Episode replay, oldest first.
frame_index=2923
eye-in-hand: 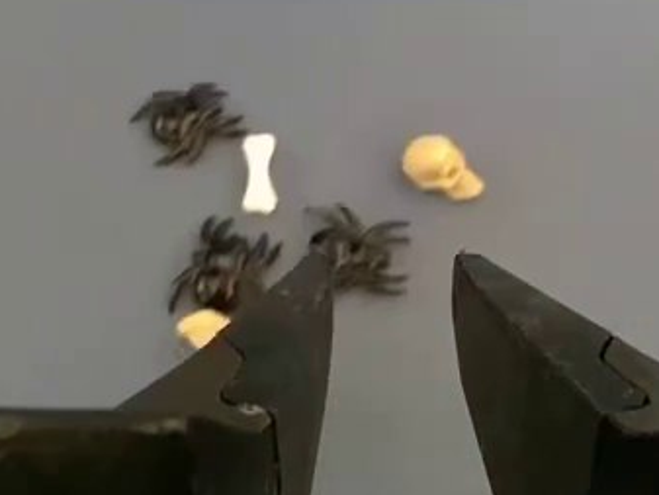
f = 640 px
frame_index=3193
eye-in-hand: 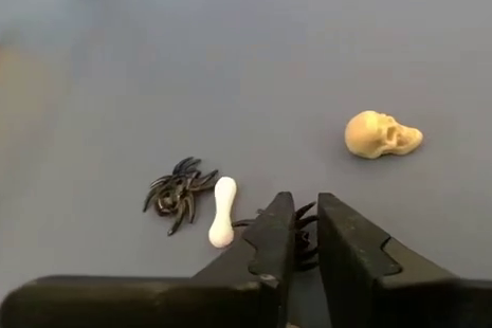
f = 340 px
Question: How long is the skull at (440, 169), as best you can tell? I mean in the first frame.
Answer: About 27 millimetres

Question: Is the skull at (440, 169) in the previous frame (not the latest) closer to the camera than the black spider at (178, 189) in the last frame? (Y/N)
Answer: N

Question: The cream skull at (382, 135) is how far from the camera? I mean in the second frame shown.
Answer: About 113 millimetres

